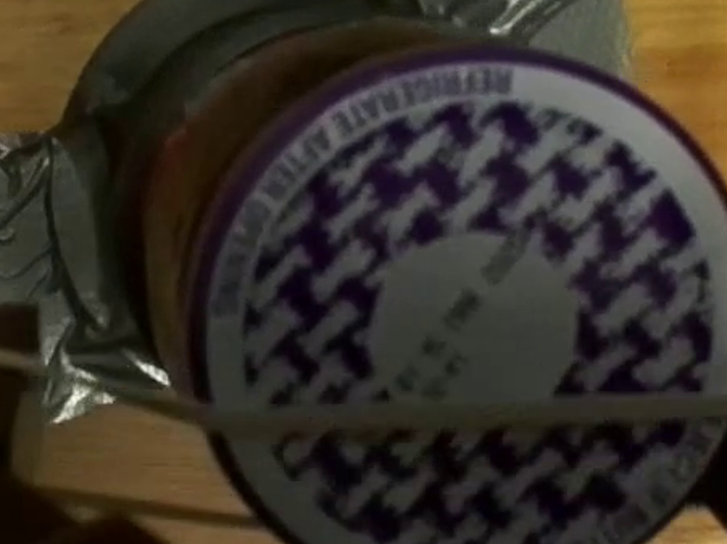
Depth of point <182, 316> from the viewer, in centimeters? 13.9cm
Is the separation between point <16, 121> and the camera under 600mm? Yep
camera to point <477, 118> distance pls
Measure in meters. 0.136m
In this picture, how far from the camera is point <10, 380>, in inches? 5.1in
